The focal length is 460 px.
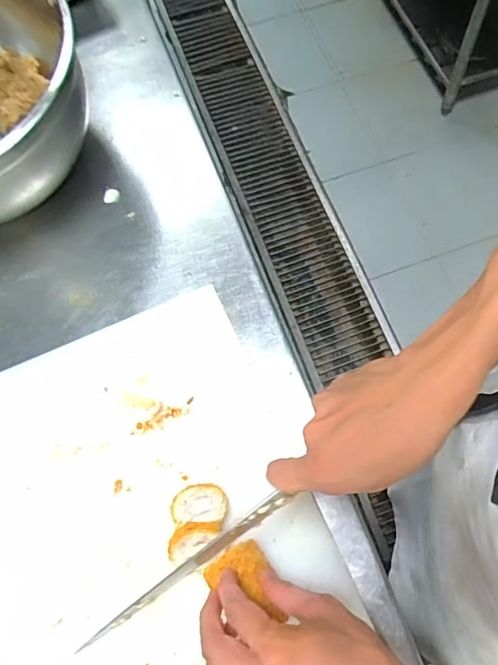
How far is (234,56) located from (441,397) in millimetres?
2219

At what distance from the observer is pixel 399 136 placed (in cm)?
166.8

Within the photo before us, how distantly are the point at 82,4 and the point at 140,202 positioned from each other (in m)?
0.389

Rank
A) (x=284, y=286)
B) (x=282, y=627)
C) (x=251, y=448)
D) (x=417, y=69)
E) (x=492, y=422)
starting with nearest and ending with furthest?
(x=282, y=627) < (x=492, y=422) < (x=251, y=448) < (x=284, y=286) < (x=417, y=69)

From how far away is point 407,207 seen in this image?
1606 millimetres

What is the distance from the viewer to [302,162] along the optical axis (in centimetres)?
177.1

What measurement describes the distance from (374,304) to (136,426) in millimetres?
1142

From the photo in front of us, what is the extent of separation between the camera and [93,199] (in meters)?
0.614

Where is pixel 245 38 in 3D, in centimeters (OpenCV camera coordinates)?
(0.6, -130.5, 216.2)

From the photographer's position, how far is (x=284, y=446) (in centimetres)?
46.6

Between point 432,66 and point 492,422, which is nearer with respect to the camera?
point 492,422

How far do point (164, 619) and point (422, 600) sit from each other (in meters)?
0.321

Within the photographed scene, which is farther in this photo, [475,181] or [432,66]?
[432,66]

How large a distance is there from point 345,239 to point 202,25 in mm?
1337

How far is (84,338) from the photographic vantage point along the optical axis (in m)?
0.530

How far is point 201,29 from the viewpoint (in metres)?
2.208

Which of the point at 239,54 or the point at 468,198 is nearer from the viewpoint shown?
the point at 468,198

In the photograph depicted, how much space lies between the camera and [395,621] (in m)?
0.394

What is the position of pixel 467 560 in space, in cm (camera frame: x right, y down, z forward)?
(20.4, 21.2, 39.0)

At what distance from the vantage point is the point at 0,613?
0.438 meters

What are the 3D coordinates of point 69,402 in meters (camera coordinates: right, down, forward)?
(-0.178, 0.074, 0.500)

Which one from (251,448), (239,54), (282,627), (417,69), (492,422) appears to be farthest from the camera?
(239,54)

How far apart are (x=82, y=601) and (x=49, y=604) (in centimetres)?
3.2
